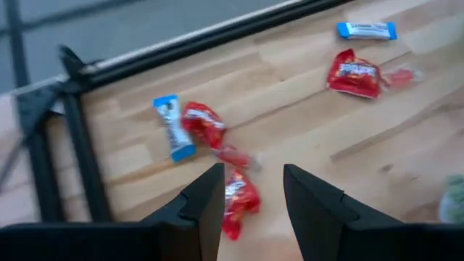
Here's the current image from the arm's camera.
Horizontally in the camera view, the space between the red candy packet at [242, 196] and the small red packet at [355, 79] lies on which side of the small red packet at [355, 79], left or right? Answer in JSON.
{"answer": "left"}
Suppose the red candy packet at [242, 196] is moved to where the small red packet at [355, 79] now sits. Which way does it go in the image, right or left? Answer in JSON.
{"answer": "right"}
In a coordinate system for this image where y increases upward, would the small red packet at [355, 79] get a higher y value than the red candy packet at [242, 196]? Answer in JSON.
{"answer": "yes"}
